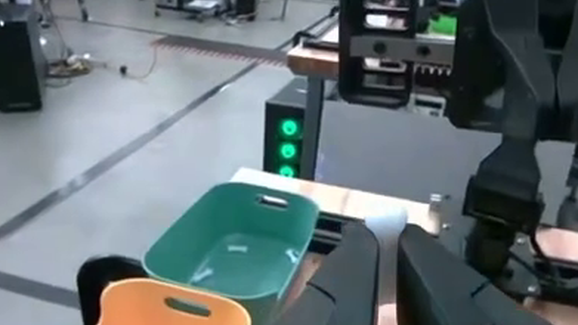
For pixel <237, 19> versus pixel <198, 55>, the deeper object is pixel <237, 19>.
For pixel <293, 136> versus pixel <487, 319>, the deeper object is pixel <293, 136>.
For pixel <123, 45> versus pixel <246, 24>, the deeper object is pixel <246, 24>.
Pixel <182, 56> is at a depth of 14.7 ft.
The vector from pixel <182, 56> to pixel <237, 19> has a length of 5.1 ft.
